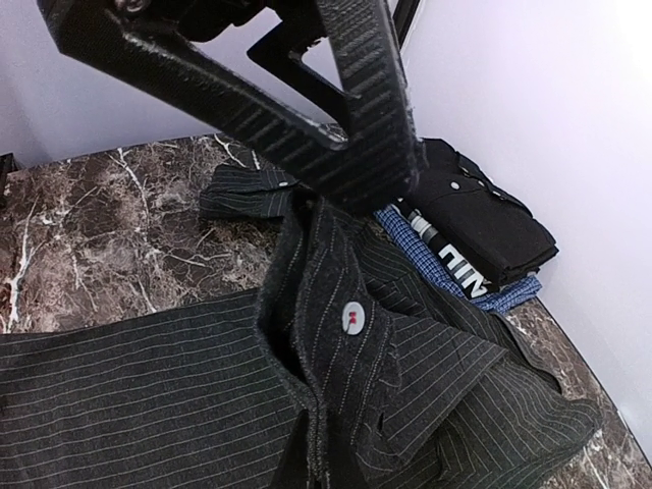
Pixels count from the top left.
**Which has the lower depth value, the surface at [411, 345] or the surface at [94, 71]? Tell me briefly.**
It looks like the surface at [411, 345] is nearer.

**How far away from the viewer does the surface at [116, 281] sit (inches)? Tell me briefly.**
I'd estimate 13.0 inches.

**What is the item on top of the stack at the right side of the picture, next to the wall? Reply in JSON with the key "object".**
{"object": "folded black garment"}

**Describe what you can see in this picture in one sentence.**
My black gripper is over a dark pinstriped shirt spread on a brown marble-patterned surface, with a stack of folded clothes behind it beside a pale wall.

